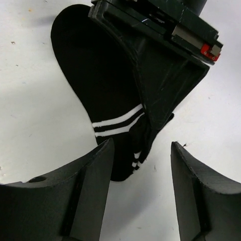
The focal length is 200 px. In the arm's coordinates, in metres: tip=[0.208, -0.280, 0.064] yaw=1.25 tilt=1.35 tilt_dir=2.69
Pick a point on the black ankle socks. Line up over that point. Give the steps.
Black ankle socks: at (98, 85)
Spot straight below the gripper: (116, 158)
Error right in the image ≈ -0.028 m
Error up in the image ≈ 0.071 m
Image right, in the arm's axes = (cos(yaw), sin(yaw)) = (cos(1.25), sin(1.25)) = (0.315, 0.949)
Image up, in the arm's axes = (-sin(yaw), cos(yaw)) = (-0.949, 0.315)
Move = error right × image right + error up × image up = -0.028 × (0.315, 0.949) + 0.071 × (-0.949, 0.315) = (-0.076, -0.004) m
New position = tip + move = (0.208, -0.280) + (-0.076, -0.004) = (0.132, -0.284) m
Distance to move = √((-0.076)² + (-0.004)²) = 0.076 m
Lined up before moving (within 0.02 m)? 0.076 ≥ 0.02, so no
